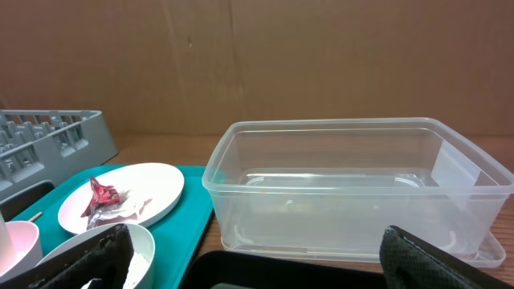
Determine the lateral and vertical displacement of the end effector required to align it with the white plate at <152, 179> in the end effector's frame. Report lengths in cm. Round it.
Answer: left by 19 centimetres and down by 19 centimetres
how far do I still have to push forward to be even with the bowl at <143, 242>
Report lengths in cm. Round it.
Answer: 16 centimetres
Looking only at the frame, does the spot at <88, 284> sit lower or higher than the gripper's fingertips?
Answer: lower
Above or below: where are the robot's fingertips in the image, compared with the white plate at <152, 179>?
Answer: below
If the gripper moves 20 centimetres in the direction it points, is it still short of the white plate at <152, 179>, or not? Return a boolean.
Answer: true
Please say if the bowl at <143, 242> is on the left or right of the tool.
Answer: left
